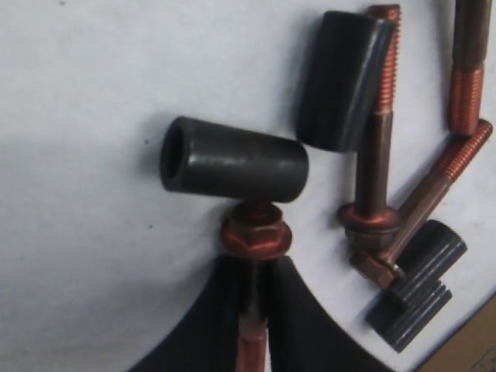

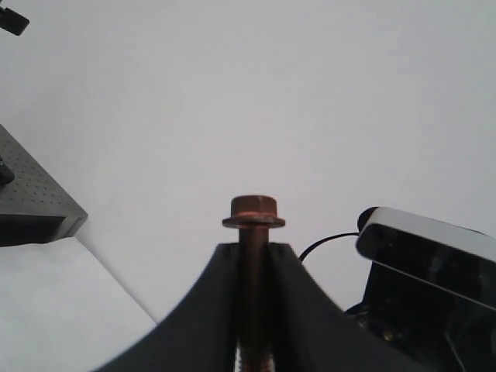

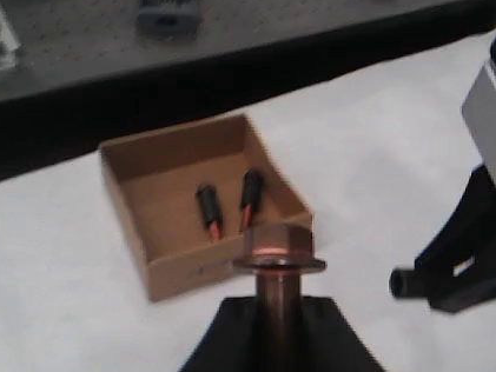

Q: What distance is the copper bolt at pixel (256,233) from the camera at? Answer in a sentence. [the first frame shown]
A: The camera is separated from the copper bolt at pixel (256,233) by 10.2 cm.
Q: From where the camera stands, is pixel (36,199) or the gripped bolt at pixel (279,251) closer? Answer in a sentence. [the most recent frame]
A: For pixel (36,199) versus the gripped bolt at pixel (279,251), closer to the camera is the gripped bolt at pixel (279,251).
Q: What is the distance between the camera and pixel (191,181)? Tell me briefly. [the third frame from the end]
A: Pixel (191,181) has a depth from the camera of 8.7 cm.
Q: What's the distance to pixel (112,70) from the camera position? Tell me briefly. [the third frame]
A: Pixel (112,70) lies at roughly 61.6 cm from the camera.
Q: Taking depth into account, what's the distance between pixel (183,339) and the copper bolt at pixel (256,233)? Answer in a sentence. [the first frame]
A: Pixel (183,339) and the copper bolt at pixel (256,233) are 3.4 cm apart.
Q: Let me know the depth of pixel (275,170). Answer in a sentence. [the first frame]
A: Seen from the camera, pixel (275,170) lies at a depth of 9.6 cm.
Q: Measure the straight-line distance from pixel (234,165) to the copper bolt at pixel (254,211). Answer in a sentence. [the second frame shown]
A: The copper bolt at pixel (254,211) lies at a distance from pixel (234,165) of about 61.7 cm.
